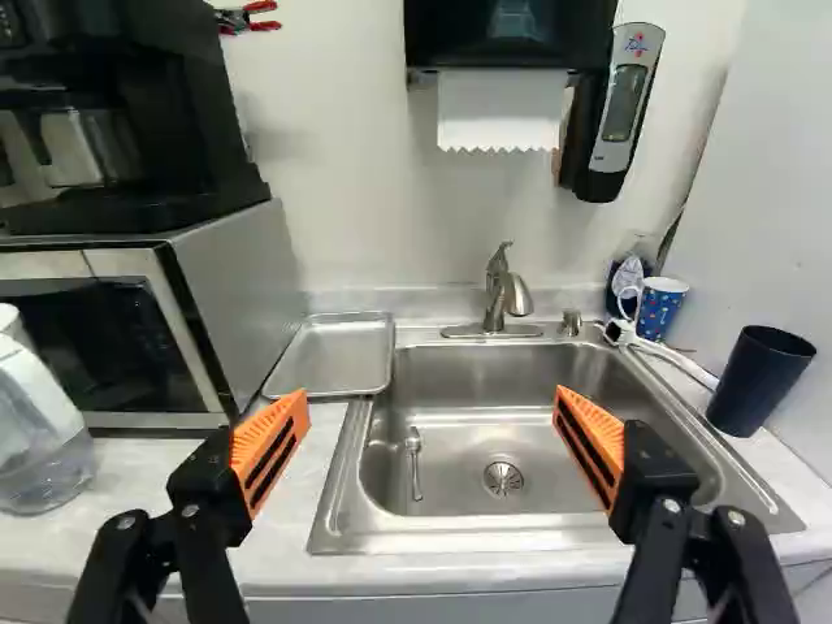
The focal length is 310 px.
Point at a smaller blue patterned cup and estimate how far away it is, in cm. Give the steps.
Location: (662, 310)
Edges: (647, 340), (668, 277)
Span in pixels = sqrt((668 - 647)^2 + (340 - 277)^2) = 66 px
True span ≈ 15.0 cm
Depth = focal length * true span / span in pixels = 310 * 15.0 / 66 = 70.5 cm
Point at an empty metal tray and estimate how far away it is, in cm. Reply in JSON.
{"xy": [333, 354], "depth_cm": 72.0}
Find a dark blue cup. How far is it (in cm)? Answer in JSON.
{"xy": [761, 378], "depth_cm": 44.3}
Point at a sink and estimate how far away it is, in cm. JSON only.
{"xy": [520, 450], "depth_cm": 73.8}
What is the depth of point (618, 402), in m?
0.691
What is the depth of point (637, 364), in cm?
67.7
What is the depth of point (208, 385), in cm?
45.4
